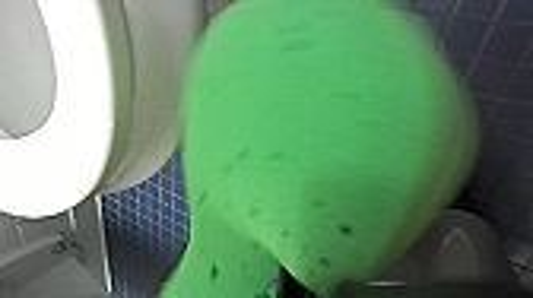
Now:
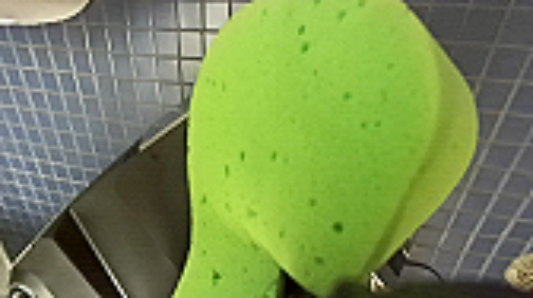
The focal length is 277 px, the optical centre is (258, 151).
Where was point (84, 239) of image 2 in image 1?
out of view
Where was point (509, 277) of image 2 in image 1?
out of view
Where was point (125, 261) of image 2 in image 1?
out of view
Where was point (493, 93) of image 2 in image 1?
out of view
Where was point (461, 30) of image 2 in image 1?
out of view
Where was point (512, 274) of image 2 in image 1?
out of view
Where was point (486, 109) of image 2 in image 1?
out of view
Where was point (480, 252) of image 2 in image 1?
out of view
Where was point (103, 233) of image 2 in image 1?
out of view
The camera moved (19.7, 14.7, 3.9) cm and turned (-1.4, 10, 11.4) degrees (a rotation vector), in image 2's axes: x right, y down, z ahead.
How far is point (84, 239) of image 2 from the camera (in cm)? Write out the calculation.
In image 1: out of view, so can't triangulate
Depth by eye ≈ 46.7 cm
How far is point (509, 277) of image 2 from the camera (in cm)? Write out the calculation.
In image 1: out of view, so can't triangulate
Depth by eye ≈ 59.1 cm
